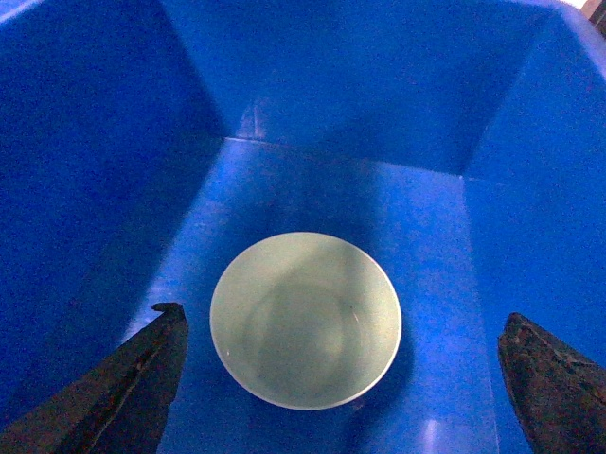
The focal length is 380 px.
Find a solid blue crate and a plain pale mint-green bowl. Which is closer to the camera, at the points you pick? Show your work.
Solid blue crate: at (331, 85), depth ≈ 35.0 cm
Plain pale mint-green bowl: at (305, 321), depth ≈ 27.9 cm
Compare the depths: 27.9 < 35.0
Closer to the camera: plain pale mint-green bowl
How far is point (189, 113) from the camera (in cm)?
39.0
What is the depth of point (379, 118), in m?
0.368
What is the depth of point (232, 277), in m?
0.250
